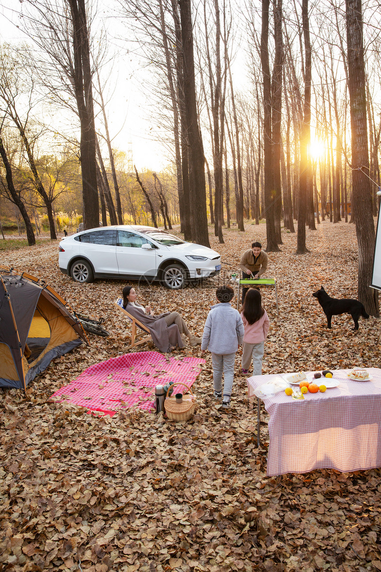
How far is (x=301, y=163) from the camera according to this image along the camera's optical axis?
17844 millimetres

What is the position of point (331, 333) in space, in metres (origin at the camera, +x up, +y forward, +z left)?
(-0.95, 6.69, -2.82)

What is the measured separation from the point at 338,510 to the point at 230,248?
1477cm

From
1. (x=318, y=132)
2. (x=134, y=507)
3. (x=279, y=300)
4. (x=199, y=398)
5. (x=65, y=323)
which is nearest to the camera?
(x=134, y=507)

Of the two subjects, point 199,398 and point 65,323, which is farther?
point 65,323

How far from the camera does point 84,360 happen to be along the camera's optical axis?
6.23 meters

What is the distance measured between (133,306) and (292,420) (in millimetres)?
4046

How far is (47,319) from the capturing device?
21.3 feet

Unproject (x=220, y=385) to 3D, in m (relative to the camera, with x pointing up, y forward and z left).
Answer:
(-1.41, 4.73, -0.43)

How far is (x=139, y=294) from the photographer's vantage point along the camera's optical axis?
9555 mm

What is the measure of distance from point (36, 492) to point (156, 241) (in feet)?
24.3

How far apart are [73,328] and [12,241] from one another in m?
23.0

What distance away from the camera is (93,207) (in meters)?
13.7

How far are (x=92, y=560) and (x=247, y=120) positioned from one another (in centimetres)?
3610

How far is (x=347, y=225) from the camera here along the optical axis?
26.0 metres

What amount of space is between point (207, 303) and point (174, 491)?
587 cm

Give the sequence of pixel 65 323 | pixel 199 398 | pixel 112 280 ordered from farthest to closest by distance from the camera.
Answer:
1. pixel 112 280
2. pixel 65 323
3. pixel 199 398

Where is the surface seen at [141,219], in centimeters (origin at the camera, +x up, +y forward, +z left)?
(1284, 6431, 935)

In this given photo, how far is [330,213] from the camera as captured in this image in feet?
116

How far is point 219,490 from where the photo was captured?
3.21 metres

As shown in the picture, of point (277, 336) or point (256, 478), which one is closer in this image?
point (256, 478)

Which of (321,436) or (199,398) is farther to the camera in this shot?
(199,398)

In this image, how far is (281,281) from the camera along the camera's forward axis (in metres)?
10.5
